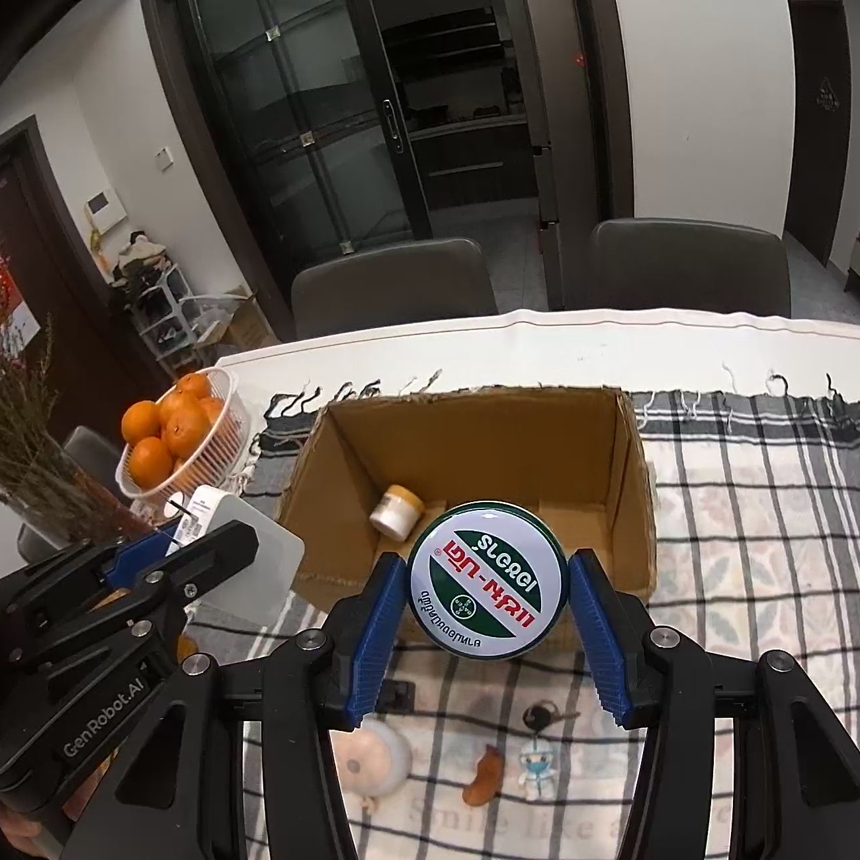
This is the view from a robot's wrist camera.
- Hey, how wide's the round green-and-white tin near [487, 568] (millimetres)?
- 46 mm.
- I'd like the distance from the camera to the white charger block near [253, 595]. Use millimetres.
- 147 mm.
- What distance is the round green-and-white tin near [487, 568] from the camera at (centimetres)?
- 11.3 cm.
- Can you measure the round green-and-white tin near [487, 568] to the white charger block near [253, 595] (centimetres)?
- 10.9 cm.
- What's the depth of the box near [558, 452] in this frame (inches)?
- 12.6 in.
